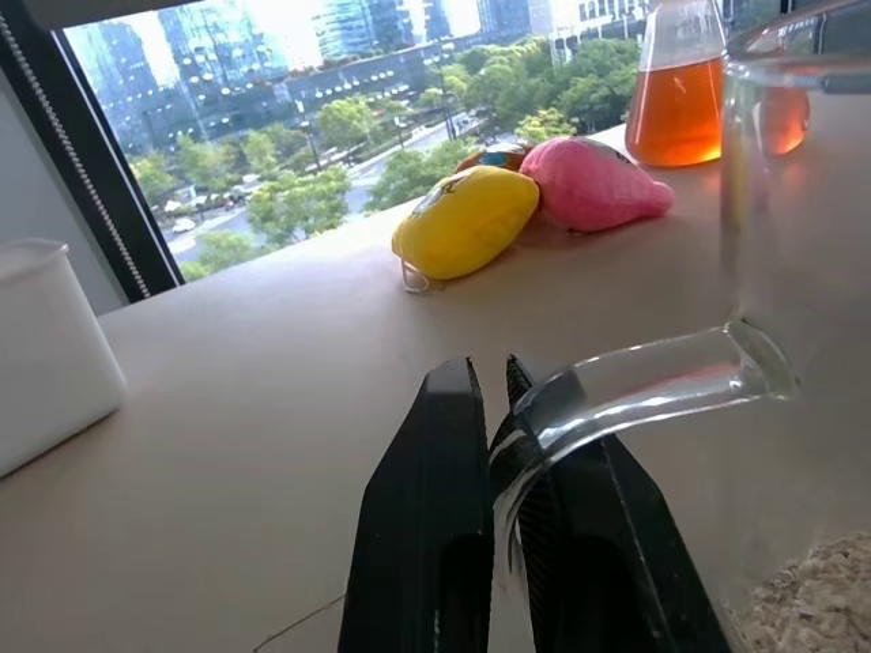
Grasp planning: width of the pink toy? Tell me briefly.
Somewhere near 2.2 inches.
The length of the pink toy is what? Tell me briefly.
close to 3.3 inches
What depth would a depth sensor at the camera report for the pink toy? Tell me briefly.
Approximately 13.4 inches.
